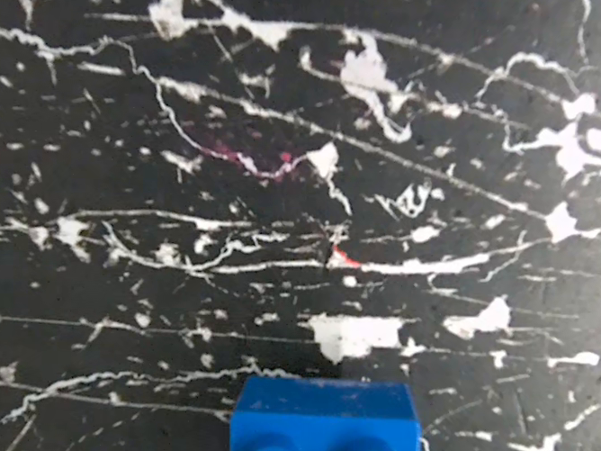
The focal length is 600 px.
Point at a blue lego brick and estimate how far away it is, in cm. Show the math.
Location: (321, 437)
Opposite edges: (231, 440), (418, 448)
Size in pixels = sqrt((418 - 231)^2 + (448 - 440)^2) = 187 px
Actual size ≈ 3.0 cm
Depth = focal length * actual size / size in pixels = 600 * 3.0 / 187 = 9.6 cm
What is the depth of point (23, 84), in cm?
12.8
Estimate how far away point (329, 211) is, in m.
0.13
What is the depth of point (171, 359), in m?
0.14
